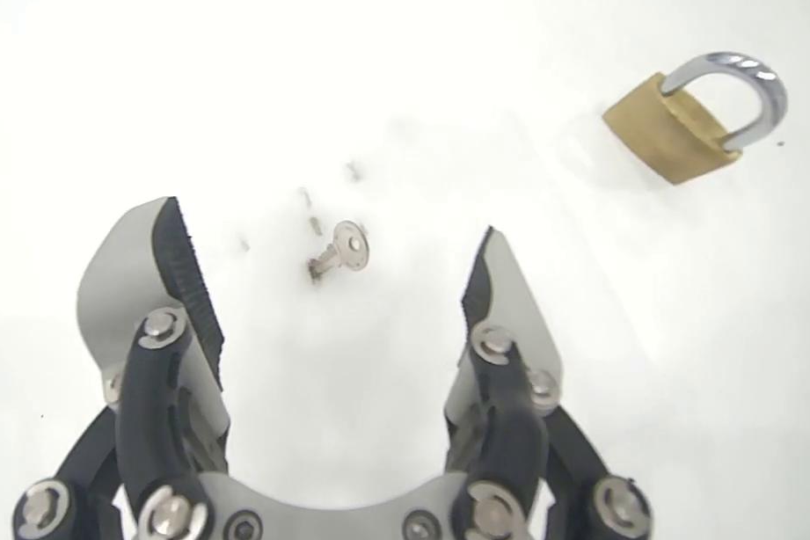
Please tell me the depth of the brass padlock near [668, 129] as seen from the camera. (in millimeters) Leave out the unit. 163
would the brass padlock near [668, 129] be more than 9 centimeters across No
